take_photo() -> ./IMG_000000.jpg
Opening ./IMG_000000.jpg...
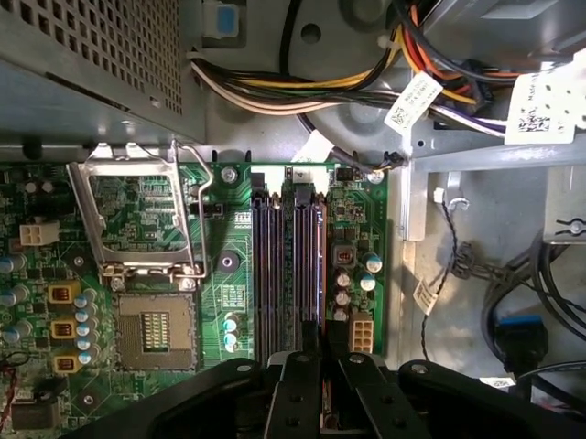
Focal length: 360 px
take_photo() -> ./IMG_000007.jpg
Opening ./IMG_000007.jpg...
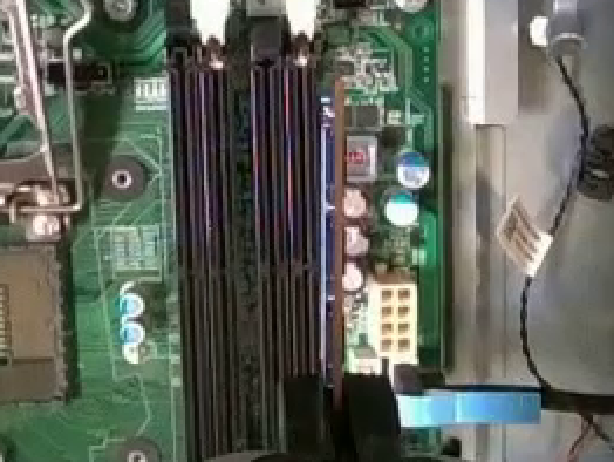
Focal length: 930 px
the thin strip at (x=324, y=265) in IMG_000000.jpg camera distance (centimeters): 17.3
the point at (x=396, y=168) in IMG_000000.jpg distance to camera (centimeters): 18.6
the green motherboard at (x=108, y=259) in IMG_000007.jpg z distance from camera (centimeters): 23.8
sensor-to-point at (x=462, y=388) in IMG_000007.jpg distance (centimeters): 23.6
